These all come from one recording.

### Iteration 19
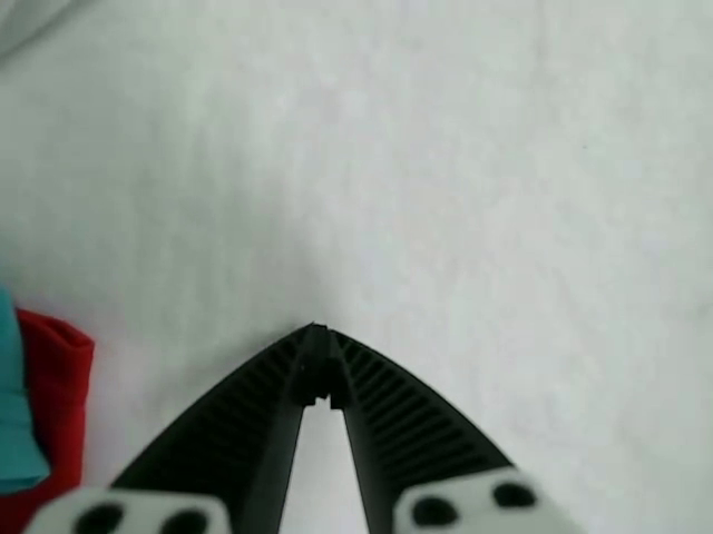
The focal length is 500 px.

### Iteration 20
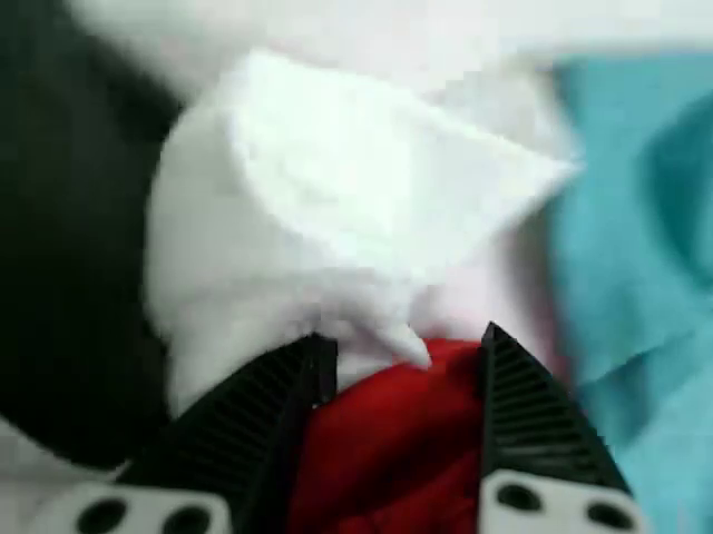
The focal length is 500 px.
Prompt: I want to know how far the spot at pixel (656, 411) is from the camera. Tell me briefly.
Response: Approximately 6.1 in.

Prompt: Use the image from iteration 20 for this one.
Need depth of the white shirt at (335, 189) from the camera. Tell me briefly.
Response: 4.7 in, roughly.

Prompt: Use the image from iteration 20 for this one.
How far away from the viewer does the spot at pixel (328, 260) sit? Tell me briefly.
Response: Maybe 4.5 in.

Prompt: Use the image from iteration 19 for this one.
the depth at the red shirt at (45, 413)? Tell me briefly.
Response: Its depth is about 5.6 in.

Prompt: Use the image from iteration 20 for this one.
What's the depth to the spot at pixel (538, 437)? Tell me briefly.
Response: 3.5 in, roughly.

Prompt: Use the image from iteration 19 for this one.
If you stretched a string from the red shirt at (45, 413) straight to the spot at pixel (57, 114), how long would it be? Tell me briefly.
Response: Approximately 3.3 in.

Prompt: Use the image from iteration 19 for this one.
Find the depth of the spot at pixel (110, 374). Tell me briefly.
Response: Somewhere near 6.0 in.

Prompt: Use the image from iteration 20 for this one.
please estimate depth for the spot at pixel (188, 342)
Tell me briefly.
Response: It's 4.8 in away.

